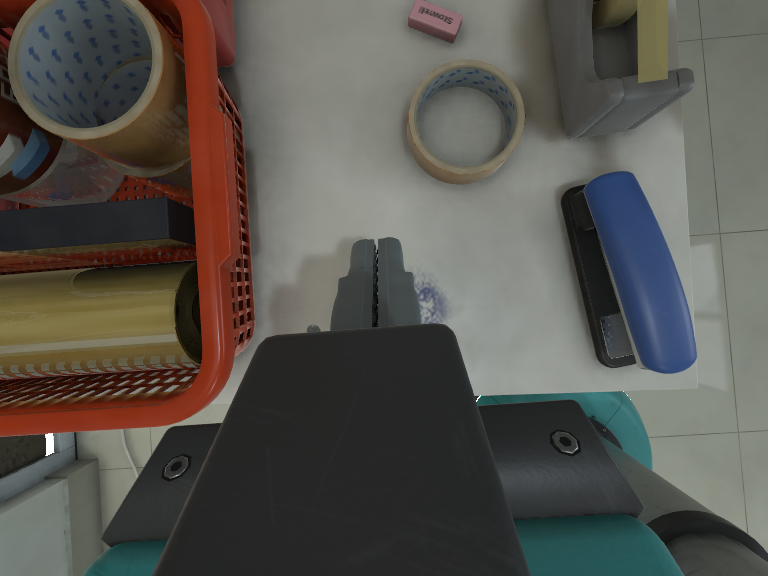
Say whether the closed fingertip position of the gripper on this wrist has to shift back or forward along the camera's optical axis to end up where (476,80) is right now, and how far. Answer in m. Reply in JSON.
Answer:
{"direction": "forward", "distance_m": 0.094}

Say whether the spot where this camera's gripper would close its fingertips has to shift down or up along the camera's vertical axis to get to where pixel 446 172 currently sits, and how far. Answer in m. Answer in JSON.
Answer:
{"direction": "up", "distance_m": 0.071}

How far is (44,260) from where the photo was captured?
9.36 inches

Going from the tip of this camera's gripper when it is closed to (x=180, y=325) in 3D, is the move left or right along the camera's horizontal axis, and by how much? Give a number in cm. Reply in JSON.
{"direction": "left", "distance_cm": 12.4}

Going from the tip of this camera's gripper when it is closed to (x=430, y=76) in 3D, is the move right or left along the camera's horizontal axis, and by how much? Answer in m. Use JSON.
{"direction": "right", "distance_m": 0.039}

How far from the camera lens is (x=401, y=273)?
12.9 centimetres

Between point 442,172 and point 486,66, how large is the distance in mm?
86

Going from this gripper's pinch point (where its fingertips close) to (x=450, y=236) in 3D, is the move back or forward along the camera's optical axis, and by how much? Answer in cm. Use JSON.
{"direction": "forward", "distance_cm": 10.4}

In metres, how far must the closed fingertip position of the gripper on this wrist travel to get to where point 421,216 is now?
0.118

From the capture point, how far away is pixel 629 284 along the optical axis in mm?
213

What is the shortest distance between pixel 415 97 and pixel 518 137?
85mm

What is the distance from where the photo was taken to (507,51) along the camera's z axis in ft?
0.894

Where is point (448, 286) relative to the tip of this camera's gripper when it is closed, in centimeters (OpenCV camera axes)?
(5.7, 1.7, 10.3)

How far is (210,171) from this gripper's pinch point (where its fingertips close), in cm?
10.8

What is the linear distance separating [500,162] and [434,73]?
0.281 feet

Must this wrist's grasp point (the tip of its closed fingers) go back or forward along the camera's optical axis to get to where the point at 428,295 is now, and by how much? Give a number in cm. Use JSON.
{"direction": "forward", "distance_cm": 10.3}

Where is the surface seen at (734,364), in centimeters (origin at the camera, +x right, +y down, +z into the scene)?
(105.6, 23.0, 97.8)

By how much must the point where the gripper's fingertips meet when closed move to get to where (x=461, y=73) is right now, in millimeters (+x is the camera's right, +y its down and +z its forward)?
(64, -151, 88)

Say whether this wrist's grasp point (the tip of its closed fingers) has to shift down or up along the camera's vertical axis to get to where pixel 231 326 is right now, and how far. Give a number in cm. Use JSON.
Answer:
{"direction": "down", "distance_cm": 4.1}

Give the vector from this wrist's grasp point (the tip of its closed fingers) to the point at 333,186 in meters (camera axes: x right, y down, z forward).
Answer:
(-0.039, -0.068, 0.107)
